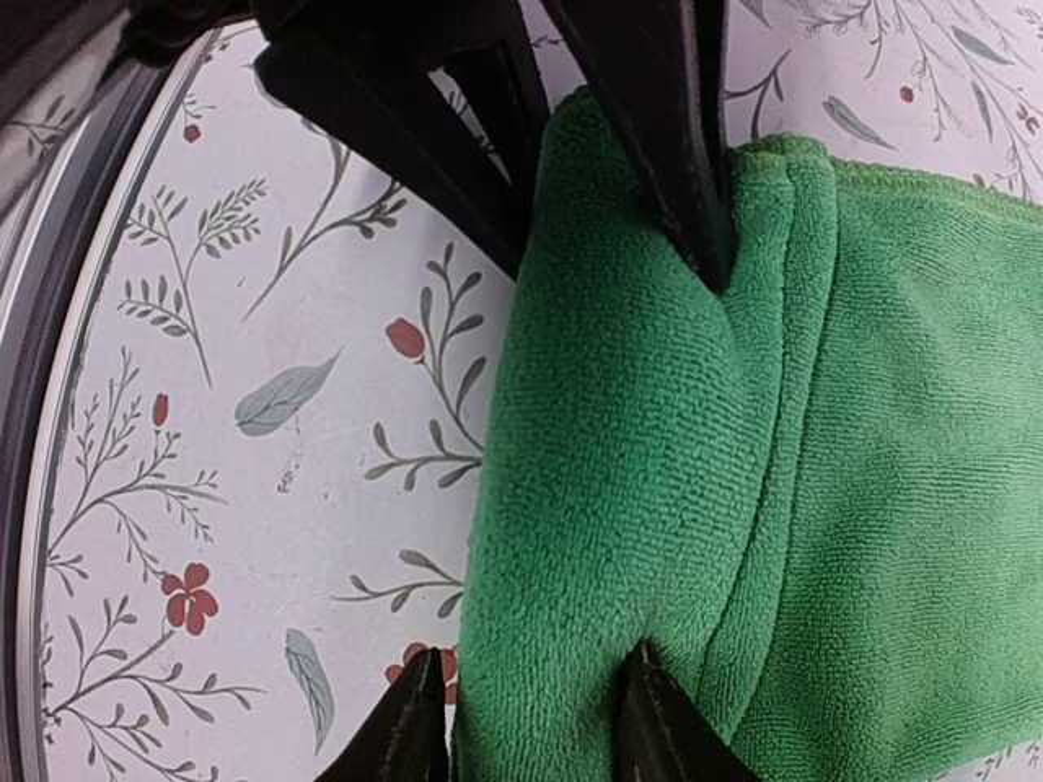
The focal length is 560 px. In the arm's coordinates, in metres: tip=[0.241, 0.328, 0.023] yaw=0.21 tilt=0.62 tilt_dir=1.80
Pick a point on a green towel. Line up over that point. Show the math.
Green towel: at (776, 479)
Spot straight below the gripper: (531, 671)
Offset right in the image ~ 0.049 m
Offset up in the image ~ 0.034 m
Image right, in the arm's axes = (cos(yaw), sin(yaw)) = (cos(0.21), sin(0.21)) = (0.978, 0.208)
Image up, in the arm's axes = (-sin(yaw), cos(yaw)) = (-0.208, 0.978)
Move = offset right * image right + offset up * image up = 0.049 * (0.978, 0.208) + 0.034 * (-0.208, 0.978) = (0.041, 0.043) m
Goal = tip + move = (0.241, 0.328) + (0.041, 0.043) = (0.282, 0.371) m
Length of the move = sqrt(0.041**2 + 0.043**2) = 0.059 m
Lined up before moving (within 0.02 m)? 0.059 >= 0.02, so no
